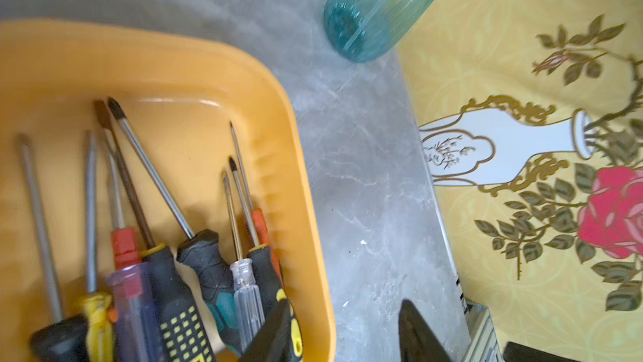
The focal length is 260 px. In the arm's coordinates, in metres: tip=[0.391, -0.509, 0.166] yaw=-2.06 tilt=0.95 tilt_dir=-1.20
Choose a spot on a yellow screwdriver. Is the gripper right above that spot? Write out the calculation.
Yellow screwdriver: at (95, 303)
Where the gripper would land: (223, 269)
Offset right in the image ≈ -0.066 m
Offset up in the image ≈ -0.012 m
Image right, in the arm's axes = (cos(yaw), sin(yaw)) = (cos(-2.06), sin(-2.06)) = (-0.470, -0.883)
Image up, in the arm's axes = (-sin(yaw), cos(yaw)) = (0.883, -0.470)
Move = offset right × image right + offset up × image up = -0.066 × (-0.470, -0.883) + (-0.012) × (0.883, -0.470) = (0.020, 0.064) m
New position = tip + move = (0.391, -0.509) + (0.020, 0.064) = (0.411, -0.445) m
Length of the move = √(0.020² + 0.064²) = 0.067 m
Lined up (within 0.02 m)? 0.067 ≥ 0.02, so no
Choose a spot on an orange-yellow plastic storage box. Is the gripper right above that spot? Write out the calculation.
Orange-yellow plastic storage box: at (185, 85)
Where the gripper would land: (223, 269)
Offset right in the image ≈ -0.034 m
Offset up in the image ≈ 0.126 m
Image right, in the arm's axes = (cos(yaw), sin(yaw)) = (cos(-2.06), sin(-2.06)) = (-0.470, -0.883)
Image up, in the arm's axes = (-sin(yaw), cos(yaw)) = (0.883, -0.470)
Move = offset right × image right + offset up × image up = -0.034 × (-0.470, -0.883) + 0.126 × (0.883, -0.470) = (0.127, -0.029) m
New position = tip + move = (0.391, -0.509) + (0.127, -0.029) = (0.518, -0.538) m
Length of the move = √(0.127² + (-0.029)²) = 0.130 m
Lined up (within 0.02 m)? 0.130 ≥ 0.02, so no
